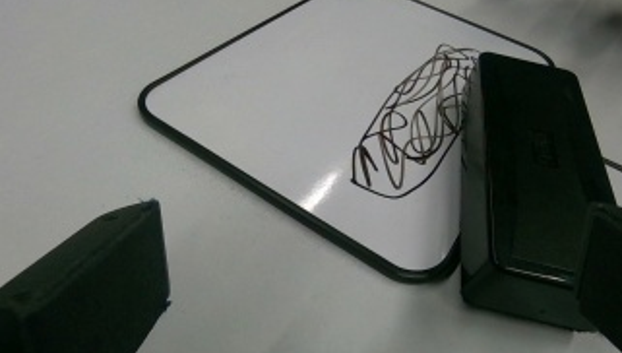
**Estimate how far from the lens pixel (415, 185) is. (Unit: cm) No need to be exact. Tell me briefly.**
Pixel (415, 185) appears at a camera distance of 18 cm.

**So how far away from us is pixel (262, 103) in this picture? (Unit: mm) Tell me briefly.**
Looking through the camera, pixel (262, 103) is about 208 mm away.

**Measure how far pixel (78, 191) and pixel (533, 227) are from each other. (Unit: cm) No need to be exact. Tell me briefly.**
The segment joining pixel (78, 191) and pixel (533, 227) has a length of 17 cm.

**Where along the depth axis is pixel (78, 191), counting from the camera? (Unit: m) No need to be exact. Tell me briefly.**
The distance between the lens and pixel (78, 191) is 0.17 m.

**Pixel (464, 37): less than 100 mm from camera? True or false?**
False.

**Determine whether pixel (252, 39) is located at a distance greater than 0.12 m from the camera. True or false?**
True.

